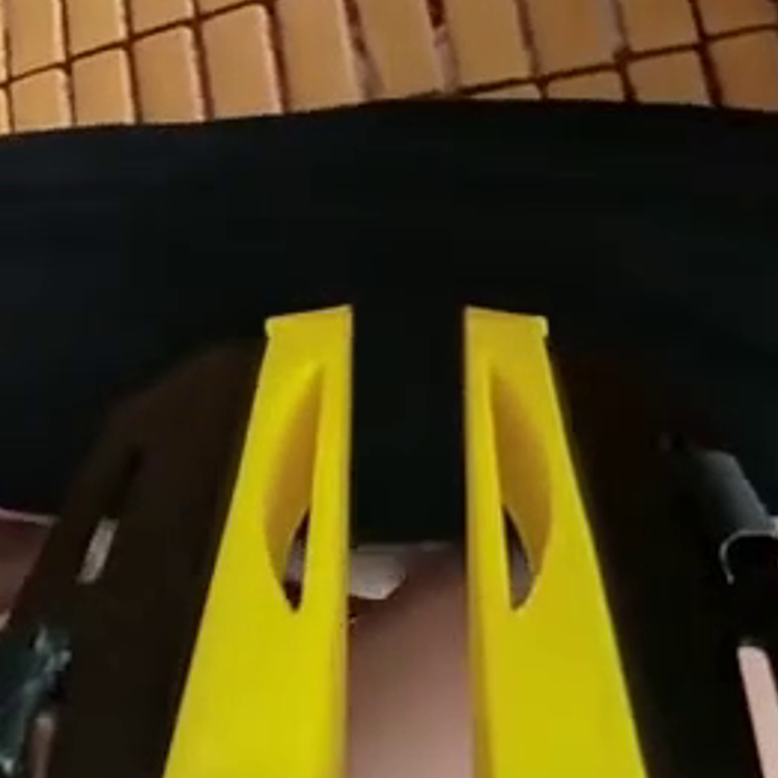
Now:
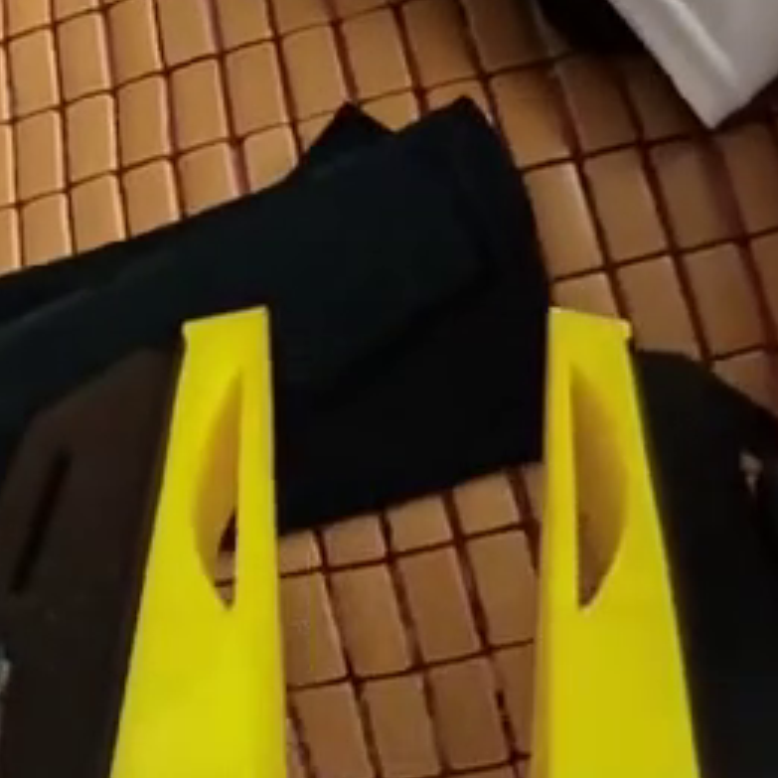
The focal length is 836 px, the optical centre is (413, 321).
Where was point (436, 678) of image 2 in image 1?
out of view
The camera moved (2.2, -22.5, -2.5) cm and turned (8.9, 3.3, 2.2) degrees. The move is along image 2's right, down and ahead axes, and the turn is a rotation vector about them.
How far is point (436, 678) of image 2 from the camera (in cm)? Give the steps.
In image 1: out of view, so can't triangulate
Depth ≈ 26.0 cm
